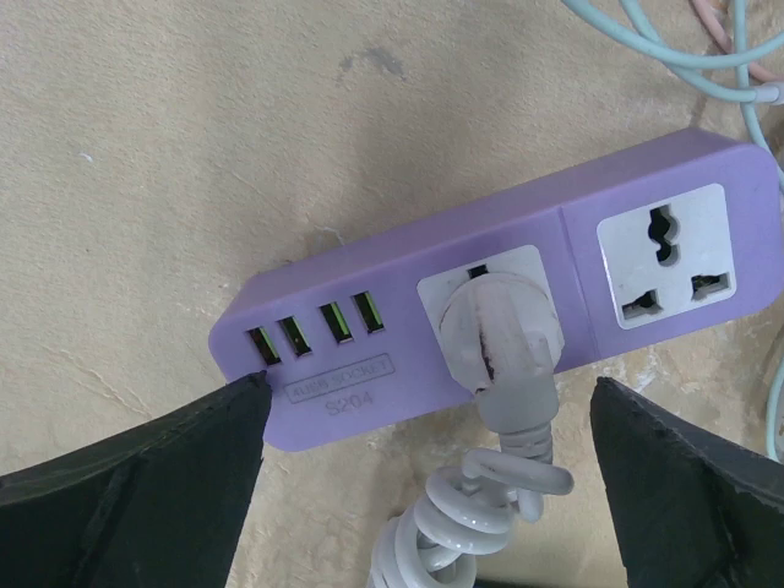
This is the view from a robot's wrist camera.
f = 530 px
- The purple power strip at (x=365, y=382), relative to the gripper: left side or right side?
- Left.
